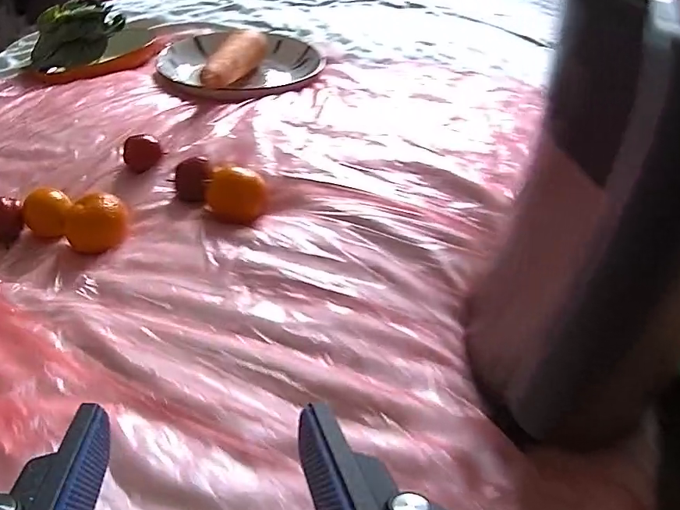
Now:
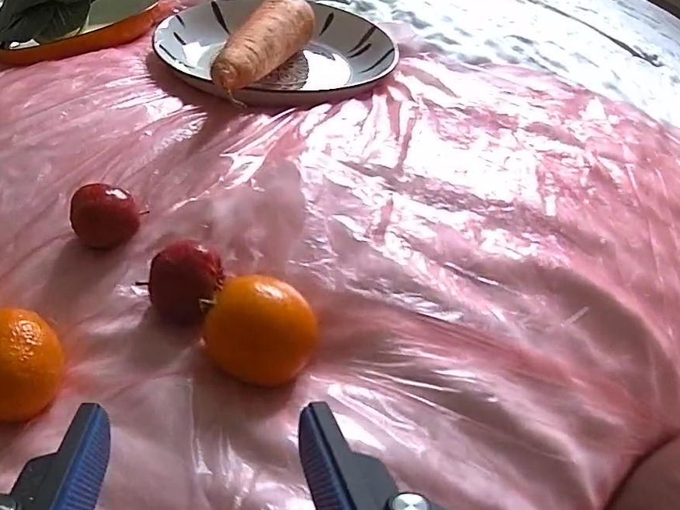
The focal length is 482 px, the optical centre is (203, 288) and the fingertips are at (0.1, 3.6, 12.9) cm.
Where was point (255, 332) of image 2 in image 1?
[234, 188]
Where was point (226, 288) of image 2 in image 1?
[216, 174]
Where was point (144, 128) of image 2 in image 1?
[159, 114]
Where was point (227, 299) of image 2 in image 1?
[218, 176]
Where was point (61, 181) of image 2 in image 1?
[112, 143]
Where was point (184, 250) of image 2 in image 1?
[193, 159]
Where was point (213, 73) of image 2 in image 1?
[200, 80]
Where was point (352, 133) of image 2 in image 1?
[290, 108]
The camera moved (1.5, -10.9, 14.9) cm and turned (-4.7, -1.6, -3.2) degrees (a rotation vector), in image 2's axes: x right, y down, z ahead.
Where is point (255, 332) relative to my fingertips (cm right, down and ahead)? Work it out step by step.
In image 1: (234, 188)
Lens distortion: small
With the camera's turn undone = (234, 188) rotated by (4.7, 1.6, 3.2) degrees = (255, 148)
Disparity in y = 148 − 332 = -184 px
Pixels from centre = 148 − 288 = -140 px
Depth = (focal length × move down − pixels from centre × move ahead) ÷ disparity = (482 × (-10.9) − (-140) × 14.9) ÷ (-184) = (-5253.8 − (-2086)) ÷ (-184) = -3167.8 ÷ (-184) = 17.2 cm
Right of the camera = (x − centre x) × depth ÷ focal length = (255 − 203) × 17.2 ÷ 482 = 1.9 cm
Down from the camera = (y − centre y) × depth ÷ focal length = (332 − 288) × 17.2 ÷ 482 = 1.6 cm
Offset = (right, down, depth) − fingertips = (1.9, 1.6, 17.2) − (0.1, 3.6, 12.9) = (1.8, -2.0, 4.3) cm
Between the fingers? no
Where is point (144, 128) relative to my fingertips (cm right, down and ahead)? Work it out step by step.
In image 1: (159, 114)
Lens distortion: too large to triangulate
Depth by eye ≈ 27.8 cm
Right of the camera ≈ -3.6 cm
Down from the camera ≈ -9.7 cm
Offset = (right, down, depth) − fingertips = (-3.6, -9.7, 27.8) − (0.1, 3.6, 12.9) = (-3.7, -13.3, 14.9) cm
Between the fingers? no
